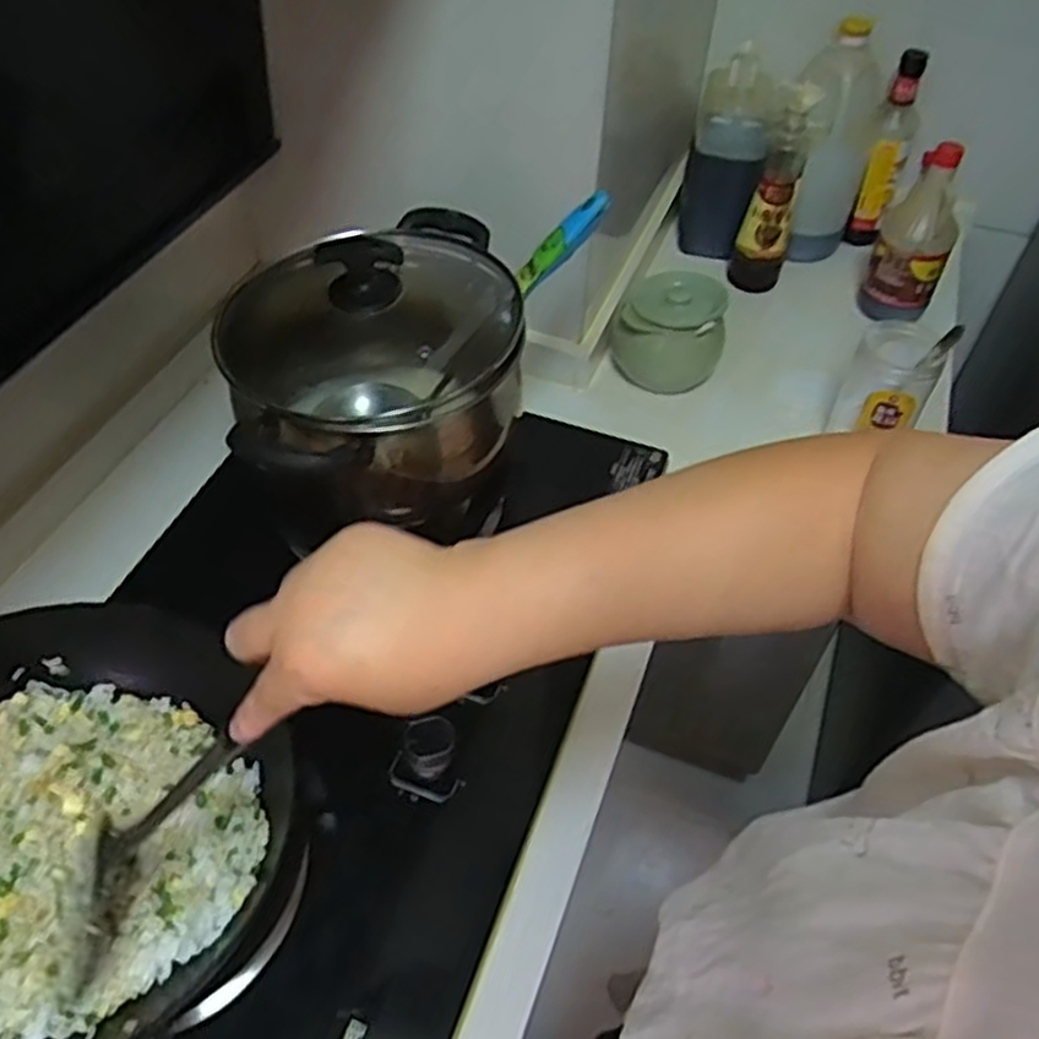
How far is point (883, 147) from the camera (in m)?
1.10
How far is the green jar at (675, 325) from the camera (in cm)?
101.4
